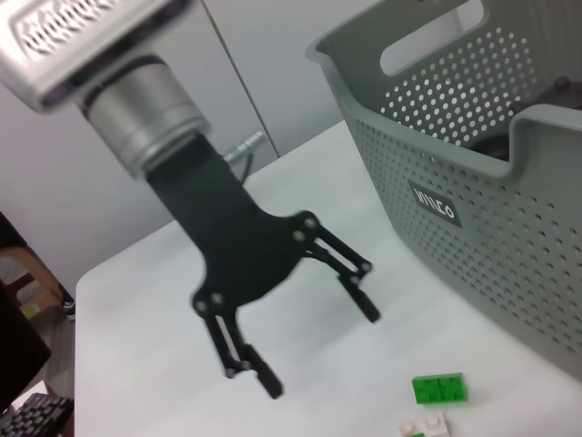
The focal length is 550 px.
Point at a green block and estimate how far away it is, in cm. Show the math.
Pixel: (439, 389)
Edges: (413, 392), (466, 387)
Size in the image = sqrt((466 - 413)^2 + (392 - 387)^2) = 53 px
Real size ≈ 3.4 cm
Depth = focal length * real size / size in the image = 550 * 3.4 / 53 = 35.3 cm
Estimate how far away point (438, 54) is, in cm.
51.9
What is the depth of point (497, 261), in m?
0.324
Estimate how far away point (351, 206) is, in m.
0.610
